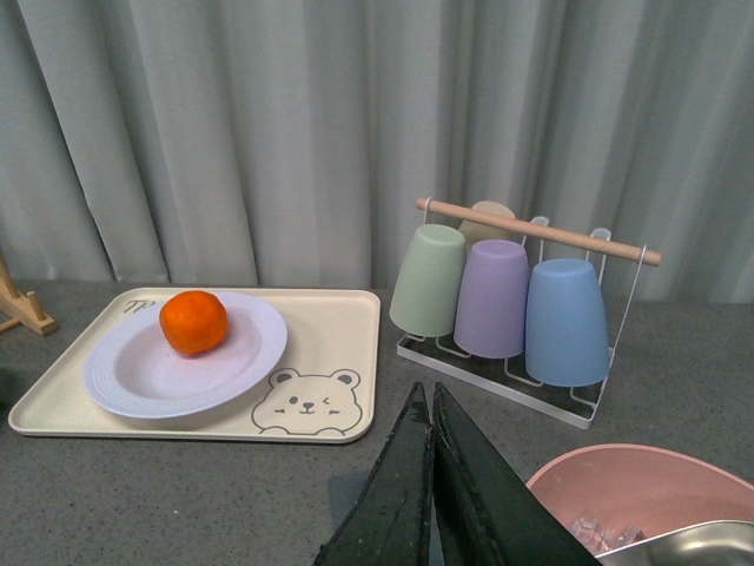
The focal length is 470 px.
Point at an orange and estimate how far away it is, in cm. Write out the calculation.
Pixel: (194, 322)
Opposite edges: (165, 337), (224, 307)
Apparent size = sqrt((224 - 165)^2 + (337 - 307)^2) = 66 px
Actual size ≈ 7.5 cm
Depth = focal length * actual size / apparent size = 470 * 7.5 / 66 = 53.4 cm
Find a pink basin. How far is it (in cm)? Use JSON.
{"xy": [636, 497], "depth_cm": 34.1}
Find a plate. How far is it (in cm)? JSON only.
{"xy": [131, 382], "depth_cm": 52.1}
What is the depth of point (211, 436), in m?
0.461
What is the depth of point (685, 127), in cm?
58.7
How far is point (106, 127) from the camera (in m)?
0.595
